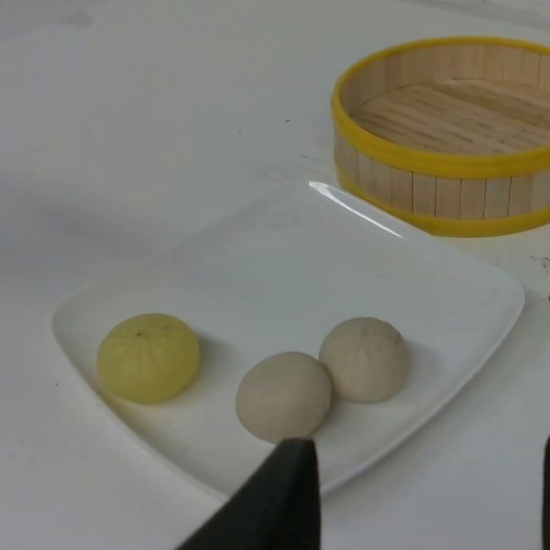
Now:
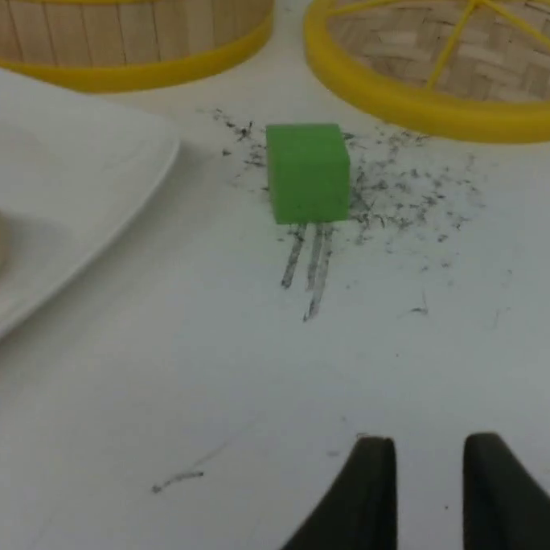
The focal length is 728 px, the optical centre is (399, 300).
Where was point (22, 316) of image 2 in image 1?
[419, 425]
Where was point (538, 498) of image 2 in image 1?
on the gripper
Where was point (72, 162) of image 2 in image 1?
[444, 300]
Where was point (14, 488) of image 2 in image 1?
[410, 544]
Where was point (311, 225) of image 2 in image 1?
out of view
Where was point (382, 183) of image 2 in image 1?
out of view
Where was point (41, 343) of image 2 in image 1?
[424, 441]
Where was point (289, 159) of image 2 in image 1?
out of view
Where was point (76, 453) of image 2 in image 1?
[447, 528]
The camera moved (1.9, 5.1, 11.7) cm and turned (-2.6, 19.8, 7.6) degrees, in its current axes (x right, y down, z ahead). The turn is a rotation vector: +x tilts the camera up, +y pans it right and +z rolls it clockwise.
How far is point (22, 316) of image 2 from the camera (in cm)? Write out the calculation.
Same point in image 1: (419, 425)
Lens distortion: small
With the camera's turn undone = (419, 425) rotated by (2.6, -19.8, -7.6) degrees = (176, 410)
Shift in x = 176 - 22 = 154 px
Pixels from centre = 176 - 399 = -223 px
Depth = (focal length * move right - pixels from centre * move ahead) / shift = (728 * 1.9 - (-223) * 11.7) / 154 = (1383.2 - (-2609.1)) / 154 = 3992.3 / 154 = 25.9 cm
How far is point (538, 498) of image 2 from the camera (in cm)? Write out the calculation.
Same point in image 1: it moves with the camera, so can't triangulate
Estimated depth: about 9.3 cm
